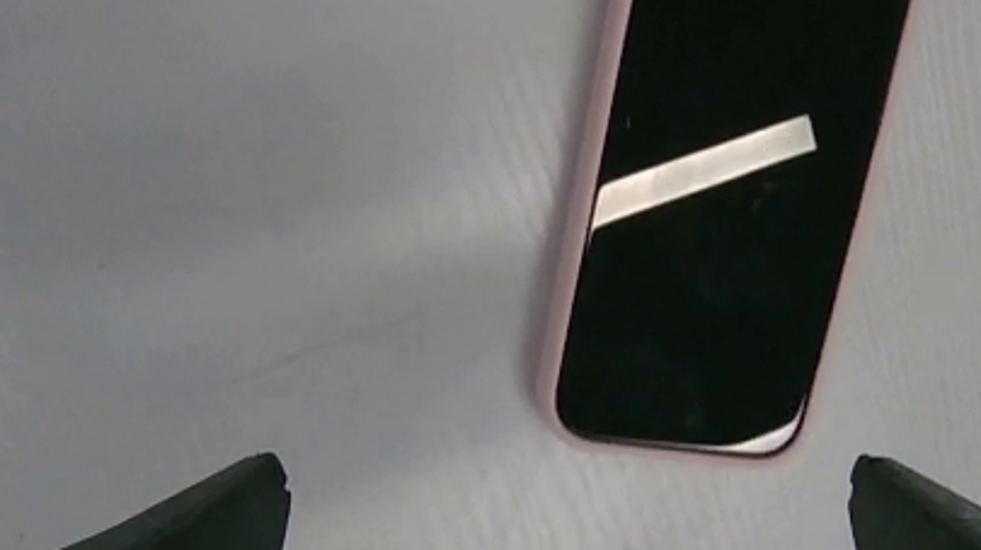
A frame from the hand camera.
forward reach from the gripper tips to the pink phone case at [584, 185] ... 101 mm.
